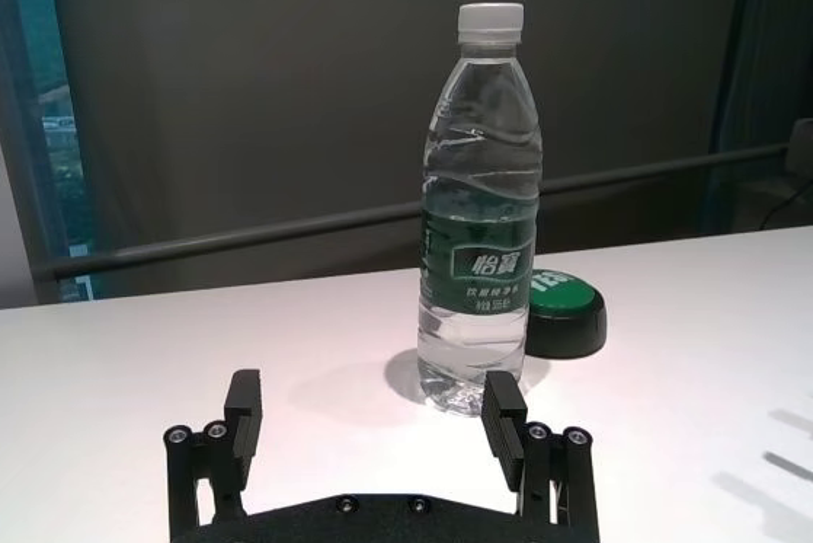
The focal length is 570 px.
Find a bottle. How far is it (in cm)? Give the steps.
Location: (482, 175)
Endpoints: (465, 414), (493, 3)
Size in pixels = √((493 - 465)² + (414 - 3)²) = 412 px
Real size ≈ 22.6 cm
Distance from the camera = focal length × real size / size in pixels = 570 × 22.6 / 412 = 31.3 cm
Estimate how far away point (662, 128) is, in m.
1.160
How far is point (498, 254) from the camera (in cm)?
29.3
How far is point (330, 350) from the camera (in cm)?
40.9
